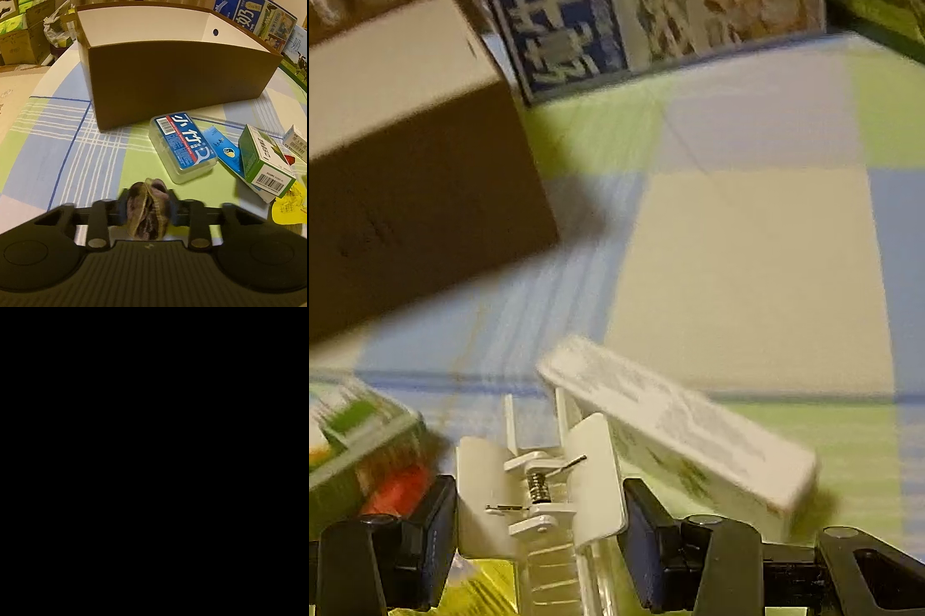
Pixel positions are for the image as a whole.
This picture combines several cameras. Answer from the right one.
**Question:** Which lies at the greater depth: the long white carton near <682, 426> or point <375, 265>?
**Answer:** Point <375, 265>

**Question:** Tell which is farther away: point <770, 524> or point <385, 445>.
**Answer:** Point <385, 445>

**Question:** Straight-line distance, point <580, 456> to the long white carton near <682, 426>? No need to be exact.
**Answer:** 10 cm

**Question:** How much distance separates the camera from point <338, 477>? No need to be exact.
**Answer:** 24 cm

